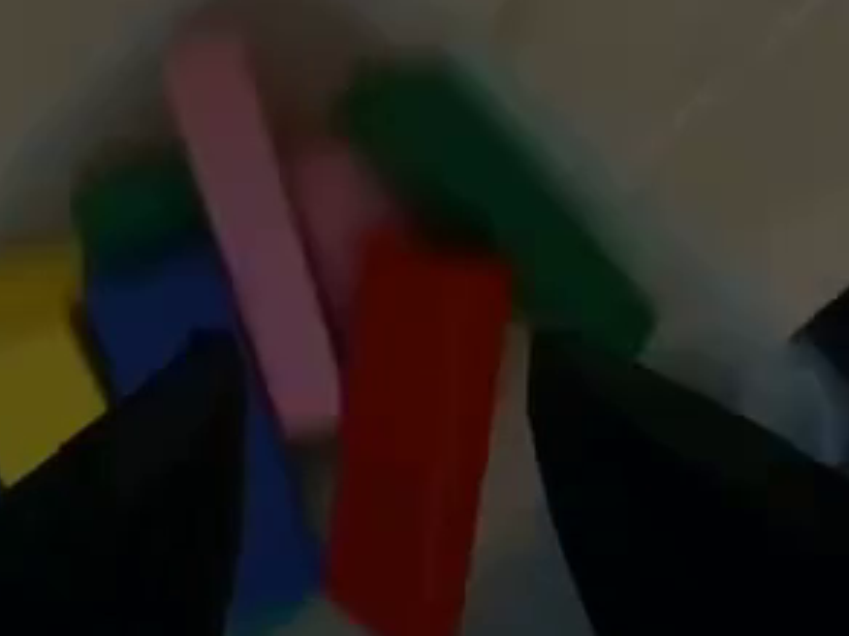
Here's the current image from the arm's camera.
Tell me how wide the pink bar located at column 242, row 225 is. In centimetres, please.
1.4 centimetres or so.
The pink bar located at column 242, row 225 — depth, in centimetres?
Its depth is about 15.5 centimetres.
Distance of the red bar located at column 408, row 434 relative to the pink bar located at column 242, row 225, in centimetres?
Around 4.5 centimetres, point to point.
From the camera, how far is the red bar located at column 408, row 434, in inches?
The depth is 6.3 inches.
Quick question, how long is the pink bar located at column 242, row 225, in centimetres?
Somewhere around 7.2 centimetres.
